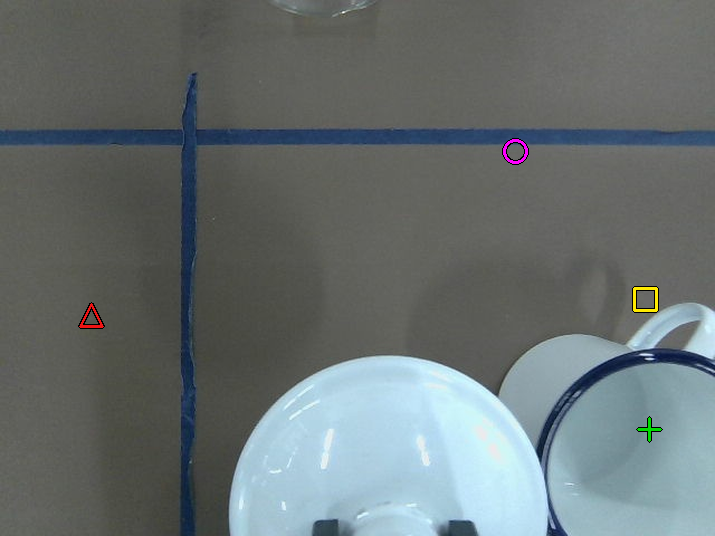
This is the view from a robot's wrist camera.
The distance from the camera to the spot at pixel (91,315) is 0.33 m.
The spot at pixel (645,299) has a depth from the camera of 0.33 m.
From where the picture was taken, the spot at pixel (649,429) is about 0.28 m away.
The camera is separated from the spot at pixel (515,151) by 0.33 m.
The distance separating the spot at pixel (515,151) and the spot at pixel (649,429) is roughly 0.18 m.
